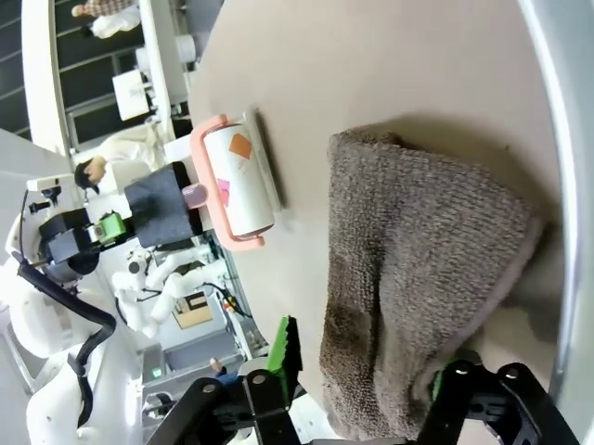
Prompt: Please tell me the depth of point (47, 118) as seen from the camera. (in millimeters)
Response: Maybe 4453 mm.

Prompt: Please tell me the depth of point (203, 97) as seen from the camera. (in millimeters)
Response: Maybe 524 mm.

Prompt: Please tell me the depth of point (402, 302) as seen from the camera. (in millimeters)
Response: Maybe 115 mm.

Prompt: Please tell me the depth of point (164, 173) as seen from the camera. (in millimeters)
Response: Maybe 327 mm.

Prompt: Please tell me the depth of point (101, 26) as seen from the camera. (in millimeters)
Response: Maybe 3769 mm.

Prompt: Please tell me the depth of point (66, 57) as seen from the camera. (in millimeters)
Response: Maybe 4542 mm.

